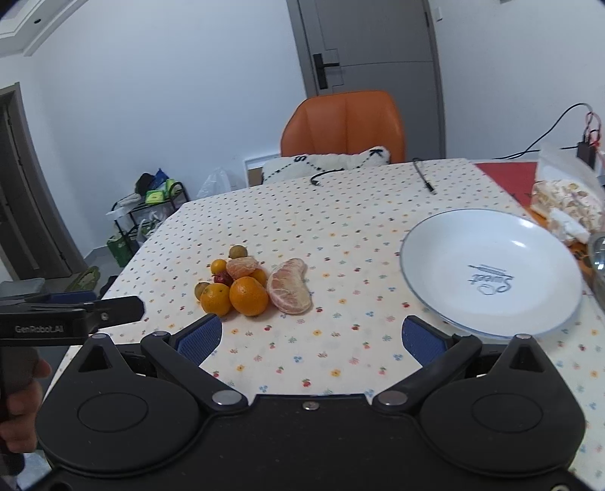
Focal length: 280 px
Where along the depth axis is the surface at (161, 281), counting from the camera? Report lengths in centimeters. Answer in JSON.
Answer:
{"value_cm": 39.0}
Could you check if the surface at (450, 169) is closer to the camera than 20cm? Answer in JSON.
Answer:
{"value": false}
the depth at the surface at (469, 342)? Report lengths in centimeters. Answer in JSON.
Answer:
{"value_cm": 8.0}
In the actual world, the surface at (469, 342) is how far from the surface at (481, 244)? Report lengths in centimeters. Answer in JSON.
Answer:
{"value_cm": 27.7}
Estimate the distance from the camera to the surface at (267, 222). Report lengths in centimeters. Answer in JSON.
Answer:
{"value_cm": 48.1}
What is the depth value of the surface at (481, 244)? Report lengths in centimeters. Answer in JSON.
Answer:
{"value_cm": 30.4}
Give the depth of the surface at (480, 182) relative to the camera. Report lengths in centimeters. Answer in JSON.
Answer:
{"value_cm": 46.7}
